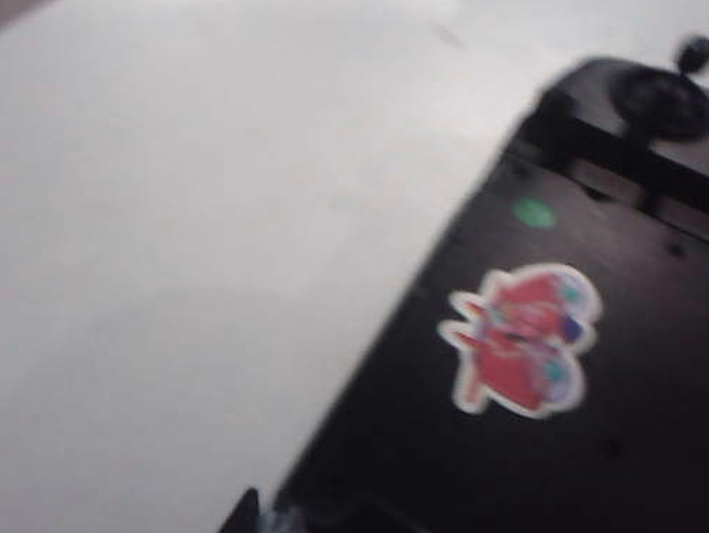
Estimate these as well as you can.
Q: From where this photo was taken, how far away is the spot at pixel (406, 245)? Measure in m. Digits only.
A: 0.196
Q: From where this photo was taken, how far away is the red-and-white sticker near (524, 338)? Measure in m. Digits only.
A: 0.164
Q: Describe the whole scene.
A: A dark, flat-sided object runs diagonally across the right side of the view, carrying a red sticker with a white border and a small green spot. Rounded dark parts are visible at its upper end. The rest of the view is mostly a plain, pale surface, and the image is blurry.
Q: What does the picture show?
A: A blurry close-up of a black object with a colorful, mostly red sticker on it, against a plain whitish surface.
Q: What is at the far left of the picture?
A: It is a plain, whitish surface.
